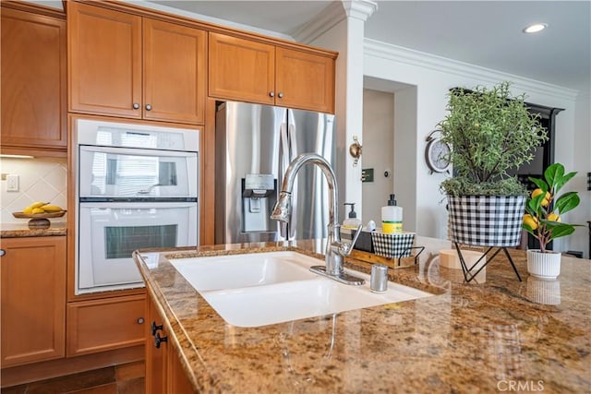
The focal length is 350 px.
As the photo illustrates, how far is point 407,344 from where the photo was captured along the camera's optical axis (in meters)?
0.54

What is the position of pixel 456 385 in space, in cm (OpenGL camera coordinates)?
(20, -23, -43)

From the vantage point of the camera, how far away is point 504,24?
325 cm

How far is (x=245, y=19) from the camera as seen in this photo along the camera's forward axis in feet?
10.1

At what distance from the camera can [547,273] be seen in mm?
951

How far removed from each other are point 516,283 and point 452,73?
3.97 meters

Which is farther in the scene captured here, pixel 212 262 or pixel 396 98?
pixel 396 98

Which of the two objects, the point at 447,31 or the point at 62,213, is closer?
the point at 62,213

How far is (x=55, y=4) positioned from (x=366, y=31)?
8.52 feet

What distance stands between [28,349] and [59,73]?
1764mm

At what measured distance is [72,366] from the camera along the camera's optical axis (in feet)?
7.20

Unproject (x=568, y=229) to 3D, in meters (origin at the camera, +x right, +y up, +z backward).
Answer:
(0.69, -0.08, -0.88)

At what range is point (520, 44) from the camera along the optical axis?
3.68 meters

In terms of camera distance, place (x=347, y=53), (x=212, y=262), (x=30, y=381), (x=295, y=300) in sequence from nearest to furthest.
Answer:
(x=295, y=300)
(x=212, y=262)
(x=30, y=381)
(x=347, y=53)

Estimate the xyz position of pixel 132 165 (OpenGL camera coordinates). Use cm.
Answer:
(-102, 20, -220)

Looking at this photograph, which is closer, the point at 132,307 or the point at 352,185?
the point at 132,307

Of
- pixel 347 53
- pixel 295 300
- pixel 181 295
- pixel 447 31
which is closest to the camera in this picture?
pixel 181 295

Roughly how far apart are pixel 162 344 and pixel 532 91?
228 inches

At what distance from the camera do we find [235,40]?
102 inches

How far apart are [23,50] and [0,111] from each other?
0.43 meters

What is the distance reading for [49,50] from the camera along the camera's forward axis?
7.75 ft

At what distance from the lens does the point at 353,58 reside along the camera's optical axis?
288 cm

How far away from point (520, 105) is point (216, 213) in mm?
1992
